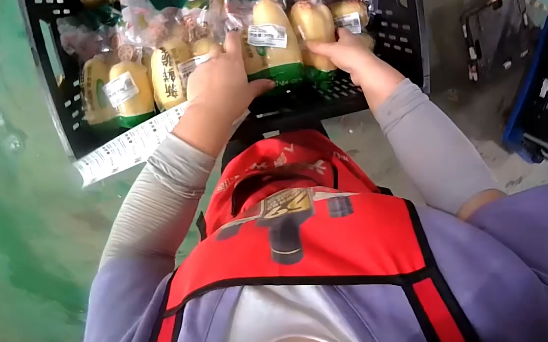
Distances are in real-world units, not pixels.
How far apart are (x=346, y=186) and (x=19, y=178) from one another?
5.257ft

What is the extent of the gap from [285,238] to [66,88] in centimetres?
41.7

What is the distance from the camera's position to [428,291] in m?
0.181

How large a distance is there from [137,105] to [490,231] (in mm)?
494

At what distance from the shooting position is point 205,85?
352 mm

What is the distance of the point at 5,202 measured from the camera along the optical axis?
1196mm

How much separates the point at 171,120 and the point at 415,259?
35.3 cm

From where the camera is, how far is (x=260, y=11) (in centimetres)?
43.0

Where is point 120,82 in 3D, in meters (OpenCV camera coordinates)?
(-0.242, -0.136, 0.418)

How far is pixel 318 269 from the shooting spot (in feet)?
0.704

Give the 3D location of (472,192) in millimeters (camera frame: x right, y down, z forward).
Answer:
(243, 35, 310)

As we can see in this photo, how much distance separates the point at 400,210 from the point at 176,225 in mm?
239

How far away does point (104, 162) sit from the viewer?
1.339 feet

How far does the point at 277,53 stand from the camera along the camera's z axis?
428mm

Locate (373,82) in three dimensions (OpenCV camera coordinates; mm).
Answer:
(136, -114, 379)

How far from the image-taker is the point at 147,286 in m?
0.266

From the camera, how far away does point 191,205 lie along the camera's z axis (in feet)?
1.151

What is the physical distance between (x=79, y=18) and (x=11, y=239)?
168.9 centimetres
